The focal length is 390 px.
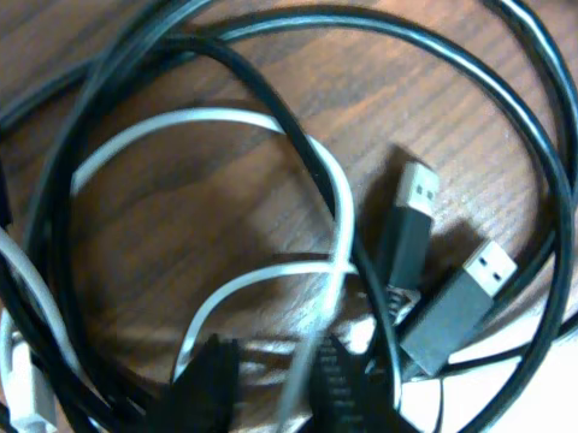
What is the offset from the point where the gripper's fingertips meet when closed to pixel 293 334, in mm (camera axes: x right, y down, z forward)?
(6, 2, 23)

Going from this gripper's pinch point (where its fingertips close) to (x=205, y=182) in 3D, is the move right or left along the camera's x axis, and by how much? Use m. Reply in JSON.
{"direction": "left", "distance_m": 0.019}

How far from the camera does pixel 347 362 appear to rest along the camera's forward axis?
3.03 inches

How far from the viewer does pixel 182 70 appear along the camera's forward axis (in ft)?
0.34

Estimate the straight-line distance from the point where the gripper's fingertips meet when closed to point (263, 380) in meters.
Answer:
0.03

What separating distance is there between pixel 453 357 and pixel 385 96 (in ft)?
0.27

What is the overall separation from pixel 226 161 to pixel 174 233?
0.03 m

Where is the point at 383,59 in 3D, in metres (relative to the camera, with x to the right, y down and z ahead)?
(0.026, -0.043, 0.107)

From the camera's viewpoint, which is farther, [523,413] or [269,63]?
[523,413]

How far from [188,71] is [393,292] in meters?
0.08

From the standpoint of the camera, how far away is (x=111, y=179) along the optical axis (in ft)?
0.35

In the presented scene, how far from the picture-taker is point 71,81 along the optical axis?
0.330ft

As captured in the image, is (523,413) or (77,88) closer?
(77,88)

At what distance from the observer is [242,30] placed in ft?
0.33

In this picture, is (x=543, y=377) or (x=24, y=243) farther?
(x=543, y=377)

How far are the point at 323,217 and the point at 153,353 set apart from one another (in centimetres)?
6.5

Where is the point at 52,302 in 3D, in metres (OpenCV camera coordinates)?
(-0.060, 0.022, 0.096)

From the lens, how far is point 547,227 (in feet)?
0.39

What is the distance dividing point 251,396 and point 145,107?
91 millimetres

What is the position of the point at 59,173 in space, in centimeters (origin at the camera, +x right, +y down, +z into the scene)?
(-5.8, -1.1, 9.6)

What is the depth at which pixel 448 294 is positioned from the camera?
109 mm

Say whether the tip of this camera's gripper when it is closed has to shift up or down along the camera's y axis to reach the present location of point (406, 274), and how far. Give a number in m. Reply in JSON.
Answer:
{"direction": "up", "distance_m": 0.018}

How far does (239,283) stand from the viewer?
114mm

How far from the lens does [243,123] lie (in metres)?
0.11
